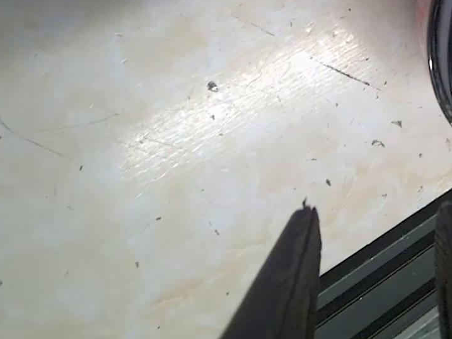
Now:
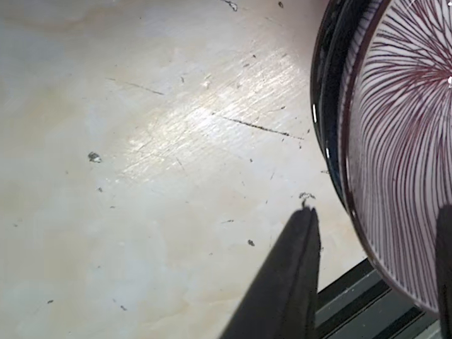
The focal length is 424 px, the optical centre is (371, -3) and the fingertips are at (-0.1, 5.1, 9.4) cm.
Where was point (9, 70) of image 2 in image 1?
[155, 0]
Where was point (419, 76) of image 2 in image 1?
out of view
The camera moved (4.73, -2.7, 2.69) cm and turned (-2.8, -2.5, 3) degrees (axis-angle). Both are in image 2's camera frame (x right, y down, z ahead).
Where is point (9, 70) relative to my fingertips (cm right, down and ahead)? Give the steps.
In image 1: (155, 0)
Lens distortion: small
With the camera's turn undone = (155, 0) rotated by (2.8, 2.5, -3) degrees = (178, -10)
Disparity in x = 178 - 9 = 169 px
Pixels from centre = 178 - 371 = -193 px
Depth = (focal length * move right - pixels from centre * move ahead) / disparity = (424 * 4.73 - (-193) * 2.69) / 169 = (2005.52 - (-519.17)) / 169 = 2524.69 / 169 = 14.9 cm
Right of the camera = (x - centre x) * depth / focal length = (9 - 371) * 14.9 / 424 = -12.7 cm
Down from the camera = (y - centre y) * depth / focal length = (70 - (-3)) * 14.9 / 424 = 2.6 cm
From the fingertips = (right, down, depth) - fingertips = (-12.7, 2.6, 14.9) - (-0.1, 5.1, 9.4) = (-12.6, -2.5, 5.5) cm
Between the fingers? no
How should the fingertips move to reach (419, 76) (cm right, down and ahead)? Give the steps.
In image 1: out of view, so can't triangulate
Estimated depth ≈ 15.8 cm
Right of the camera = (x - centre x) * depth / focal length = (419 - 371) * 15.8 / 424 = 1.8 cm
Down from the camera = (y - centre y) * depth / focal length = (76 - (-3)) * 15.8 / 424 = 2.9 cm
From the fingertips = (right, down, depth) - fingertips = (1.8, 2.9, 15.8) - (-0.1, 5.1, 9.4) = (1.9, -2.2, 6.4) cm
Between the fingers? no
